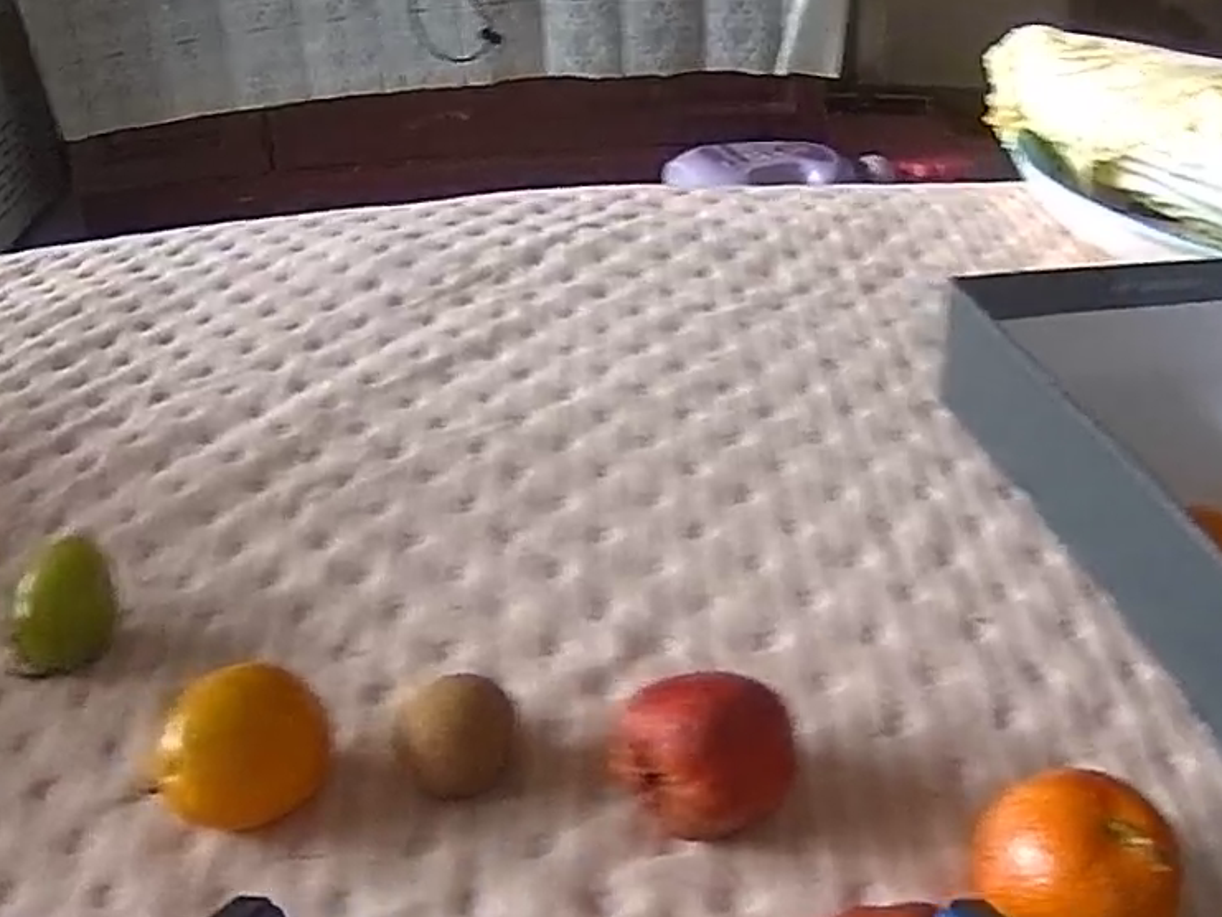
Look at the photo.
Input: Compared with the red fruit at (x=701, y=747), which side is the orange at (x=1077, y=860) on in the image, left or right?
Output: right
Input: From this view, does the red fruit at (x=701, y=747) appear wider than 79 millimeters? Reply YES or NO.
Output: NO
